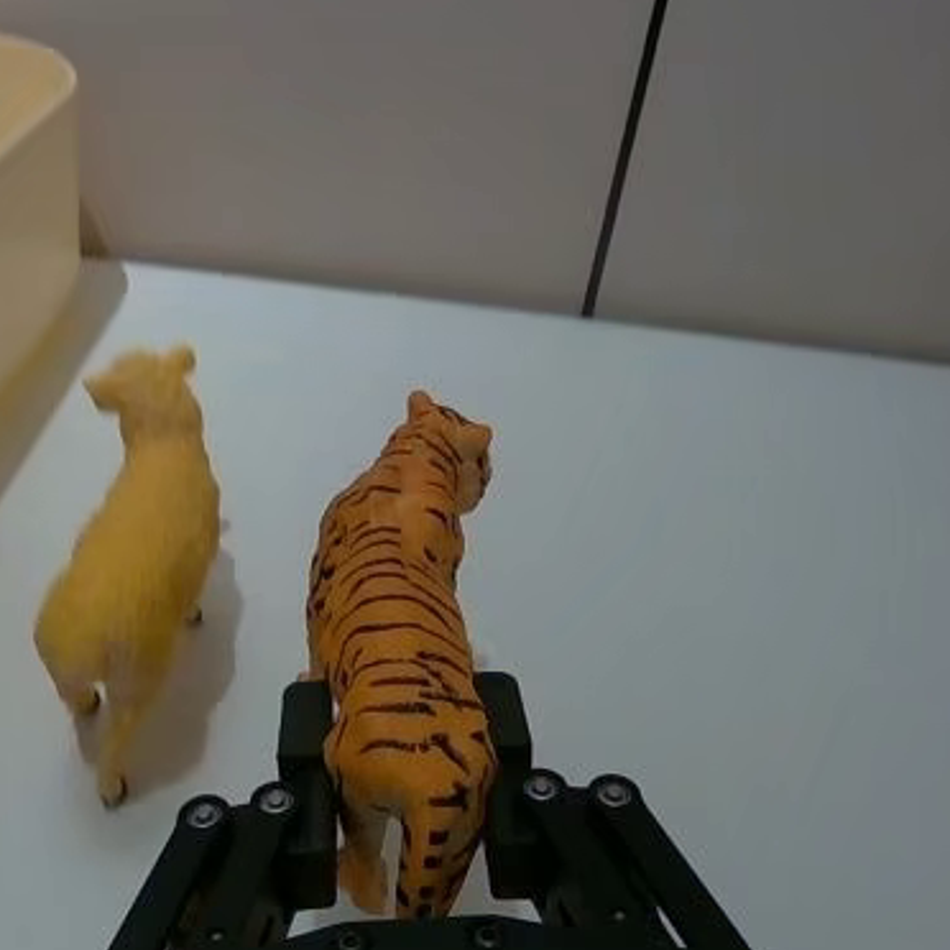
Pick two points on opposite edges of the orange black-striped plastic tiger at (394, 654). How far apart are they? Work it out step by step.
Real span ~ 2.6 cm
Endpoints: (310, 656), (471, 654)
Span in pixels = sqrt((471 - 310)**2 + (656 - 654)**2) = 161 px
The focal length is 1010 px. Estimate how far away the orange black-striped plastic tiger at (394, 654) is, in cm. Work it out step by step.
Depth = focal length * real span / span in pixels = 1010 * 2.6 / 161 = 16.3 cm
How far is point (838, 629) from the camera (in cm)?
27.5
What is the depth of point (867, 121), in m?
0.336
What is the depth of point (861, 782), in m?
0.236
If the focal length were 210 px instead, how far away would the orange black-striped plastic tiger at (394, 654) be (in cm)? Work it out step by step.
Depth = focal length * real span / span in pixels = 210 * 2.6 / 161 = 3.4 cm
